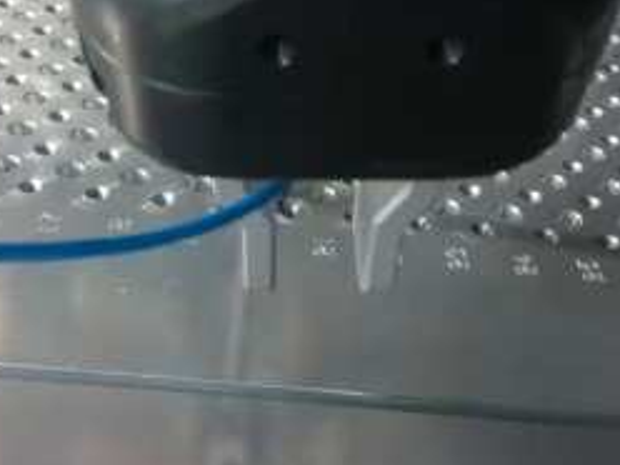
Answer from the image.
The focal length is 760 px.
Range to the spot at pixel (316,223)? Roughly is fine.

Its depth is about 23cm.

Range to the spot at pixel (606,188)? Roughly is fine.

Its depth is about 27cm.

Range to the spot at pixel (206,371)? Roughly is fine.

Its depth is about 18cm.

Range to the spot at pixel (308,438)? Roughly is fine.

Its depth is about 17cm.

Range to the spot at pixel (551,348)? Roughly is fine.

Its depth is about 20cm.

Range to the spot at pixel (73,166)? Roughly is fine.

Its depth is about 24cm.

What's the camera depth reading for the spot at pixel (473,416)? Roughly is fine.

About 18cm.

